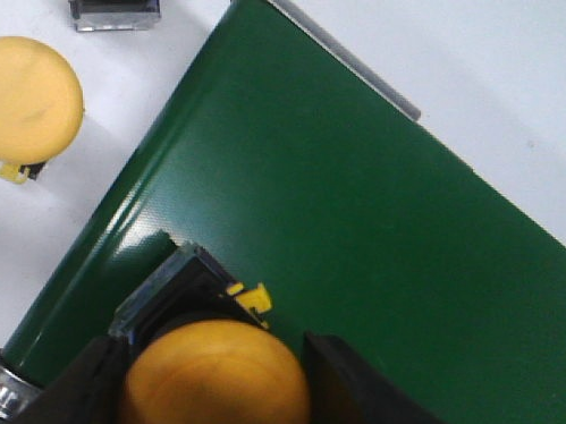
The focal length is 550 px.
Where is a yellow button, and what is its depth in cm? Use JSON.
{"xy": [16, 93], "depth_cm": 16.9}
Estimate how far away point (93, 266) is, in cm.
18.4
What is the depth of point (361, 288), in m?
0.211
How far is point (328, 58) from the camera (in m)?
0.198
